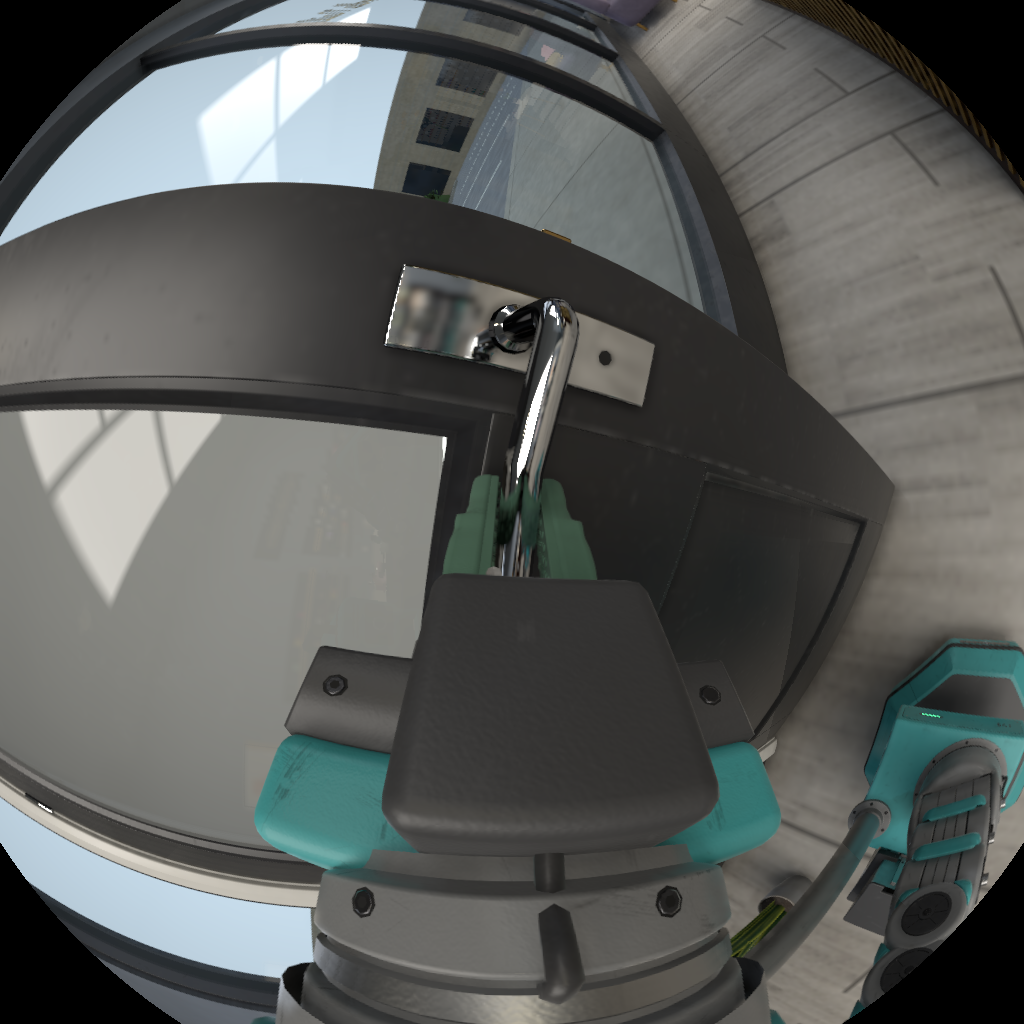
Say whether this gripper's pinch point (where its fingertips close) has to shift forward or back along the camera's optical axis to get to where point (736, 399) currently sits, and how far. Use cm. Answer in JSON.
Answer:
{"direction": "forward", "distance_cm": 7.0}

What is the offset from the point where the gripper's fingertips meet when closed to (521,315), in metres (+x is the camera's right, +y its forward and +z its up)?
(0.002, -0.034, 0.071)

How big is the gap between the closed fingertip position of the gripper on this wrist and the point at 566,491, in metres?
0.052

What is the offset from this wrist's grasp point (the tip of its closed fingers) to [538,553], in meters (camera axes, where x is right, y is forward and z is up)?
(0.007, -0.035, -0.024)

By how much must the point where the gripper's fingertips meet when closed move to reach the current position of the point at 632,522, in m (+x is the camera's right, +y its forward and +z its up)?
(0.079, 0.069, -0.016)

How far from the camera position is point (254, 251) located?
0.365ft

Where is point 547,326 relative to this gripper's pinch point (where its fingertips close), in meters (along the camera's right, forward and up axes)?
(0.010, -0.053, 0.055)

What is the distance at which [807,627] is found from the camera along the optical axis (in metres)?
0.496

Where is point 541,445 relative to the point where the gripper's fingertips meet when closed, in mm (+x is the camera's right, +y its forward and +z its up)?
(8, -44, 14)

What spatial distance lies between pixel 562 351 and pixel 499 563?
83 millimetres

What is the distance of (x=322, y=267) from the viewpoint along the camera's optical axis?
0.418 feet

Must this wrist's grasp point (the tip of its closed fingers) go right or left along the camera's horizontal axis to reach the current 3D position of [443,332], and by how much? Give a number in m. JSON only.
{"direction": "left", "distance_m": 0.034}

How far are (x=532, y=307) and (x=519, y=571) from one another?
10.3 centimetres

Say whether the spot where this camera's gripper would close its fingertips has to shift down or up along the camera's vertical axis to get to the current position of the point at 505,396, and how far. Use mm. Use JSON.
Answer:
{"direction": "up", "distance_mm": 50}

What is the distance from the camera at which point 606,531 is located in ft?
0.761

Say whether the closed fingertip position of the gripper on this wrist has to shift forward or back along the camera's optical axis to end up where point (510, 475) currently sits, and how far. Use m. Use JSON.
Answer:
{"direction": "back", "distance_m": 0.040}

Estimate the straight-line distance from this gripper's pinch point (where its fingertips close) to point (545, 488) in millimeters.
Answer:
18

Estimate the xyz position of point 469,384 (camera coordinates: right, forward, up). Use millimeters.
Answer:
(-21, 172, 63)

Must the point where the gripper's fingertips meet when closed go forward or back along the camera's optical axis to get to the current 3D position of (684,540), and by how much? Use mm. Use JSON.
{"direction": "forward", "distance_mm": 97}
